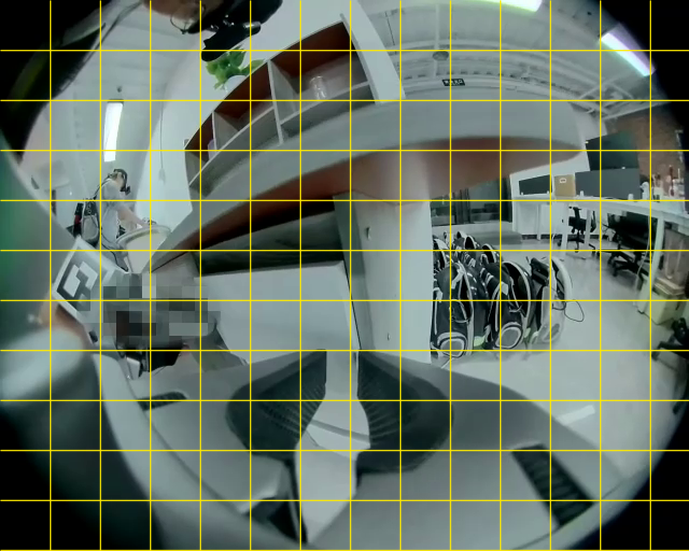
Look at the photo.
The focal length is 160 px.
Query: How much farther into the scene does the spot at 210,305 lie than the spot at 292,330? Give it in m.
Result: 0.032 m.
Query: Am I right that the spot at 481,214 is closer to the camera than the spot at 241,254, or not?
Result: No.
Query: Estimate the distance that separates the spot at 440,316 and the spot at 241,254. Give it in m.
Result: 0.721 m.
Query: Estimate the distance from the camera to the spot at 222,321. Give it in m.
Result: 0.147 m.
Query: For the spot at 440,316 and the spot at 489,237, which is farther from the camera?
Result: The spot at 489,237.
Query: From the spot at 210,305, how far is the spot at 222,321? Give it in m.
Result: 0.023 m.
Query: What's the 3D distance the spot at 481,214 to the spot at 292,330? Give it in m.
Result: 3.553 m.
